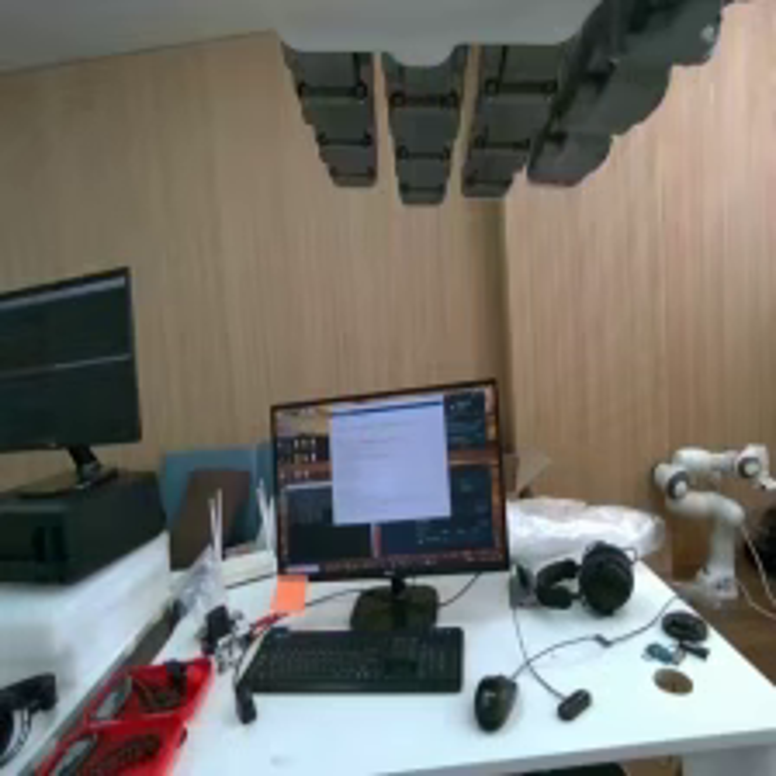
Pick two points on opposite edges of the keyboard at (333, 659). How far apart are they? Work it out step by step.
Real size ≈ 42.9 cm
Edge pixels: (254, 659), (462, 659)
Size in pixels = 462 - 254 = 208 px
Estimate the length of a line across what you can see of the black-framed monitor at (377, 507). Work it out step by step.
Real size ≈ 52.6 cm
Edge pixels: (279, 514), (503, 500)
Size in pixels = sqrt((503 - 279)^2 + (514 - 500)^2) = 224 px
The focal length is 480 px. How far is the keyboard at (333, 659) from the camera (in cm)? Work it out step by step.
Distance = focal length * real size / size in pixels = 480 * 42.9 / 208 = 99.0 cm
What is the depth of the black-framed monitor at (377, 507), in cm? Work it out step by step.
Distance = focal length * real size / size in pixels = 480 * 52.6 / 224 = 112.7 cm
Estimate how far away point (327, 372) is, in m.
2.815
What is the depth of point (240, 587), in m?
1.340
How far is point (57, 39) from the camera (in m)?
2.530
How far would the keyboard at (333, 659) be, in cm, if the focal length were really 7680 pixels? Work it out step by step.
Distance = focal length * real size / size in pixels = 7680 * 42.9 / 208 = 1584.0 cm
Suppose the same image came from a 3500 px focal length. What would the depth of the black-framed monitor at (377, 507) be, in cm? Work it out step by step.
Distance = focal length * real size / size in pixels = 3500 * 52.6 / 224 = 821.9 cm
